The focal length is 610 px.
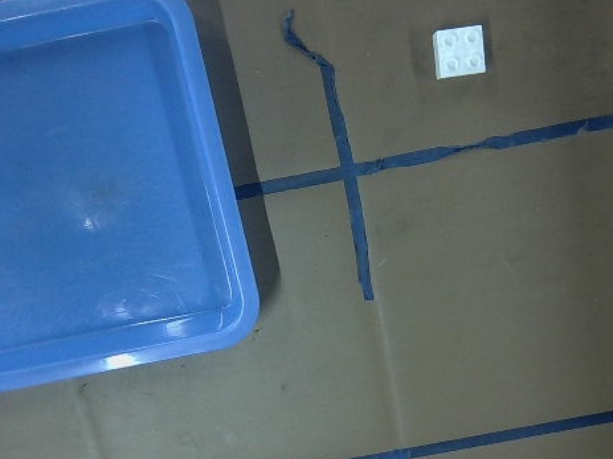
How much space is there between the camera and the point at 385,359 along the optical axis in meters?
0.48

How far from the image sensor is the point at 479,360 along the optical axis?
1.573 feet

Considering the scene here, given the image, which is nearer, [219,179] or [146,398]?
[219,179]

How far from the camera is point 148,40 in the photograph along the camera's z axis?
17.81 inches

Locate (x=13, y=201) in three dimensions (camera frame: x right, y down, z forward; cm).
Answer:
(-21.8, -2.0, 47.9)

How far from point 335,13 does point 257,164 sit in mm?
121

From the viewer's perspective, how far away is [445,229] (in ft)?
1.52

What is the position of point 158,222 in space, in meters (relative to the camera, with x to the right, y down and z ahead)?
(-0.111, -0.005, 0.475)

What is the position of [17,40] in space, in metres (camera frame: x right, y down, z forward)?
(-0.200, -0.131, 0.451)

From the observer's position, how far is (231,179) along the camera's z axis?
43.5 centimetres

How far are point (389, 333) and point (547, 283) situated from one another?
130mm

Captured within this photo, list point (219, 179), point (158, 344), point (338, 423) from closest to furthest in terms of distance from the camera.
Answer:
point (219, 179) → point (158, 344) → point (338, 423)

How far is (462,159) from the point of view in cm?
45.4

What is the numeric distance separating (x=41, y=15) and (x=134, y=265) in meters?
0.18

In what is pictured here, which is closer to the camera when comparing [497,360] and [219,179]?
[219,179]

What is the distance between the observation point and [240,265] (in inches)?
17.51

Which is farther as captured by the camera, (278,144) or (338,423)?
(338,423)

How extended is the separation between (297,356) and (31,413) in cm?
22.2

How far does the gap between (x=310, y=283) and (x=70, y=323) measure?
0.625 feet

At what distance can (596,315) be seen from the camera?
46.8 centimetres

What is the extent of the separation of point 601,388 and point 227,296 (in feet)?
1.03

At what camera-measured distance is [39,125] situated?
0.47 metres

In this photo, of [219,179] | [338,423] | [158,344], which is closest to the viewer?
[219,179]
